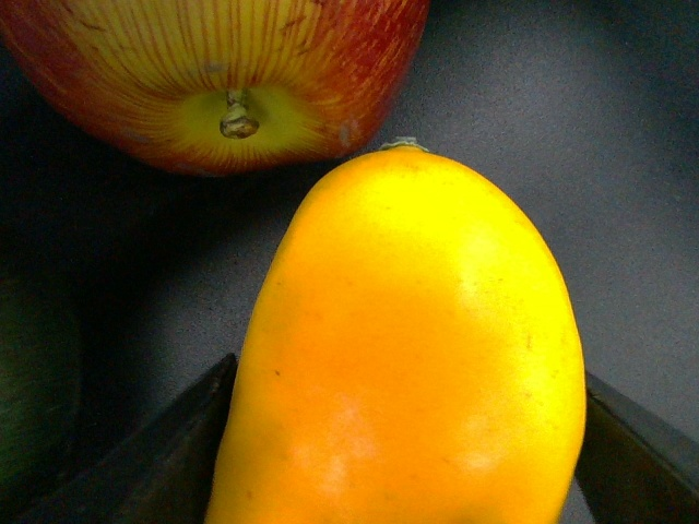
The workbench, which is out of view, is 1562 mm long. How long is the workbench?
1562 mm
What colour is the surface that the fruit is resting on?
The surface is dark grey.
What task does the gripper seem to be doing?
It seems to be reaching for or picking up a piece of fruit.
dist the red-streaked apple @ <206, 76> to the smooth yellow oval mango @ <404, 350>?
49 millimeters
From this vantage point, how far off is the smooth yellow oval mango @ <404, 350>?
66 millimeters
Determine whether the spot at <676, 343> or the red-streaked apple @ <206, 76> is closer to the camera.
the red-streaked apple @ <206, 76>
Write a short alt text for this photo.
Close-up of a smooth yellow-orange oval fruit beside a red and yellow apple on a dark surface.
